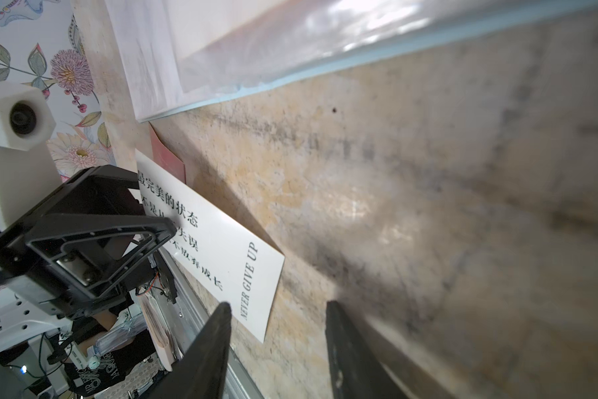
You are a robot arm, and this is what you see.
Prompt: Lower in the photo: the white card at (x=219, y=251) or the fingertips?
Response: The fingertips.

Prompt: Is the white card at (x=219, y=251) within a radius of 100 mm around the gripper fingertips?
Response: Yes.

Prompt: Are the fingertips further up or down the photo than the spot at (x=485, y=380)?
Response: Up.

